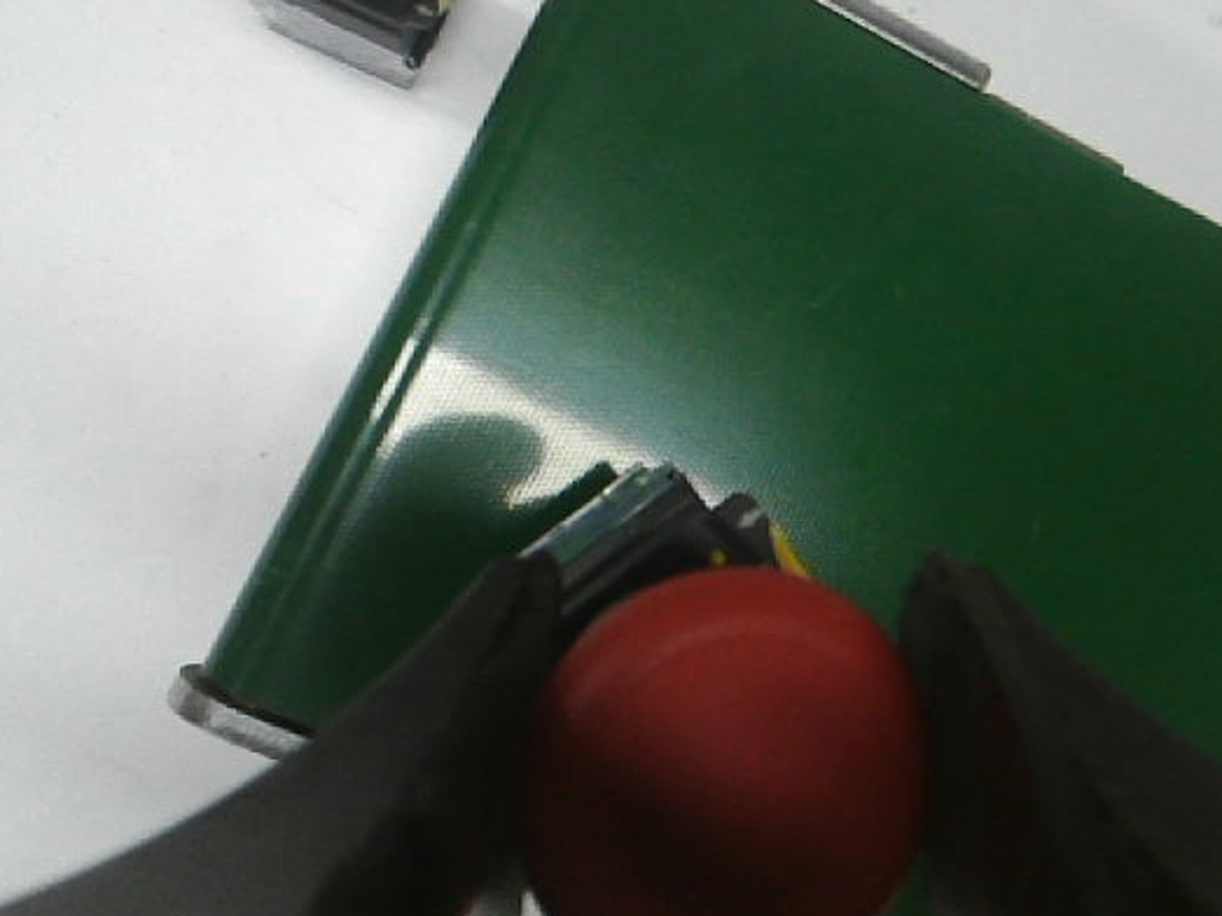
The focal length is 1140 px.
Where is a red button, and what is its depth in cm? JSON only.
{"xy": [727, 774], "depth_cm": 10.5}
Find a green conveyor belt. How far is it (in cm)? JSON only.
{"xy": [1036, 431], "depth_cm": 21.4}
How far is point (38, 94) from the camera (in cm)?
24.5
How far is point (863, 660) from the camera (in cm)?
11.0
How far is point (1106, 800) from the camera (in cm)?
7.5
